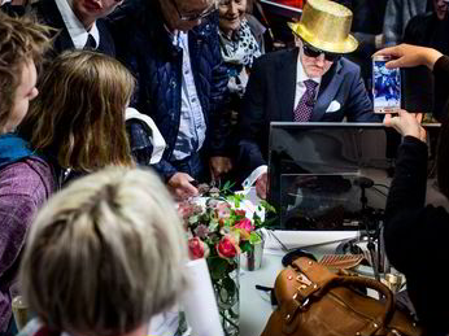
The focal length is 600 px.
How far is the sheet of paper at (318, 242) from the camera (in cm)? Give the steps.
Endpoints: (265, 235), (358, 236)
True span ≈ 30.0 cm
Span in the image = sqrt((358 - 265)^2 + (236 - 235)^2) = 93 px
Distance = focal length * true span / span in the image = 600 * 30.0 / 93 = 193.5 cm
